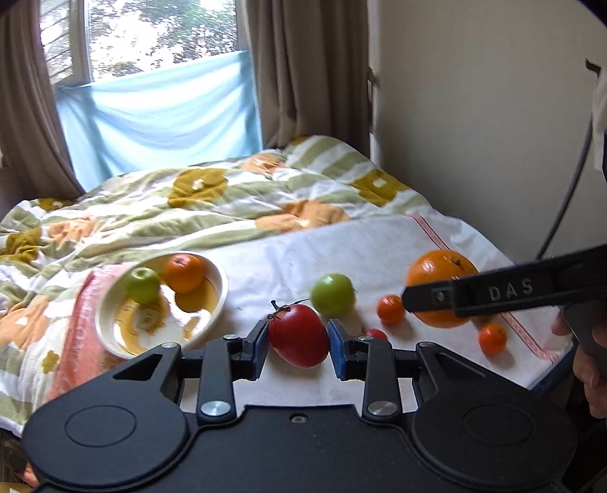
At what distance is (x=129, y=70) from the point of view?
3.496ft

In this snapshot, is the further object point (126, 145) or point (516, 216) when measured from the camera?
point (126, 145)

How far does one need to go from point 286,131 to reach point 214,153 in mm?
474

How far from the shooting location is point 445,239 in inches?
18.46

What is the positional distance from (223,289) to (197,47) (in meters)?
1.506

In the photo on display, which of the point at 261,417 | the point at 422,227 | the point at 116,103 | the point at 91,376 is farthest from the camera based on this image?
the point at 116,103

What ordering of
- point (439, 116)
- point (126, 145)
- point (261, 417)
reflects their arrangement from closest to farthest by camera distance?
point (261, 417), point (439, 116), point (126, 145)

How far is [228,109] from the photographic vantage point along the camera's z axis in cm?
138.2

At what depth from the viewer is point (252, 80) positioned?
130.1cm

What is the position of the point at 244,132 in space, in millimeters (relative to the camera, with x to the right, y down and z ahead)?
(-317, -758, 1489)

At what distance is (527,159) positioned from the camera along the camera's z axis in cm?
61.1

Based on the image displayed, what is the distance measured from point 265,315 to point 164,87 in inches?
58.28

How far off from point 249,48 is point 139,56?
61.9 cm

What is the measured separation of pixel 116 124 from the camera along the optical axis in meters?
1.201

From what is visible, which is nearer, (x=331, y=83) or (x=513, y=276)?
(x=513, y=276)

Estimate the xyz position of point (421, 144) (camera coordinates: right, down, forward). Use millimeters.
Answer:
(549, -533, 1105)

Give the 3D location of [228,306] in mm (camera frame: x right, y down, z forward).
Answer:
(-96, 58, 375)

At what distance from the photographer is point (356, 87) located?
1.293 m

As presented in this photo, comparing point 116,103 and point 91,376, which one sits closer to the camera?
point 91,376

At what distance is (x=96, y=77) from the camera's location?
100.6cm

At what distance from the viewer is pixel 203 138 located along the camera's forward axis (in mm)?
1433

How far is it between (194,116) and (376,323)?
4.922 ft

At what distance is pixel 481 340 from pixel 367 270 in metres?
0.201
